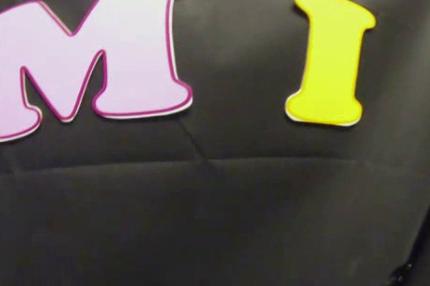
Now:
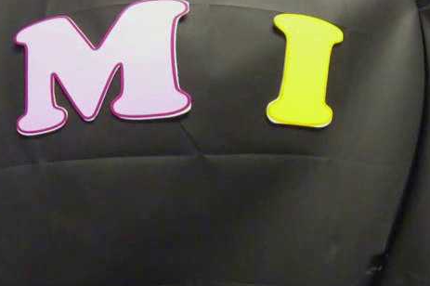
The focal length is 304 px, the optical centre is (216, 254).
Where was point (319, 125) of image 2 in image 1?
[347, 124]
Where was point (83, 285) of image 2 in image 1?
out of view
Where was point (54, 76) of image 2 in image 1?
[24, 70]
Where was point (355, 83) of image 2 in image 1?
[386, 77]
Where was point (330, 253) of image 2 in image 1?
[349, 267]
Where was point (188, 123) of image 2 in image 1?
[188, 122]
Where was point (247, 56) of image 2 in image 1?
[261, 39]
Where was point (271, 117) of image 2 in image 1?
[291, 113]
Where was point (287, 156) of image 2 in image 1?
[308, 159]
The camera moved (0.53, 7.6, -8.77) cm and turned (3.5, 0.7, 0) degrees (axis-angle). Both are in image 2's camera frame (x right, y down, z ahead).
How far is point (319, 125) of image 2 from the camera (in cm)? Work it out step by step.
Match in image 1: (347, 124)
Lens distortion: too large to triangulate
Depth ~ 56.4 cm
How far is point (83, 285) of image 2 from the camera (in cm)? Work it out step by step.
Match in image 1: out of view, so can't triangulate
Depth ~ 67.7 cm
